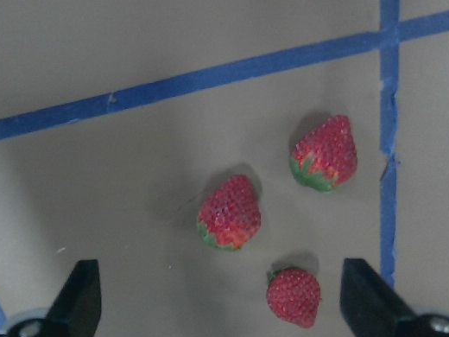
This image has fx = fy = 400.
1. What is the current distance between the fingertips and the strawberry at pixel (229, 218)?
4.2 centimeters
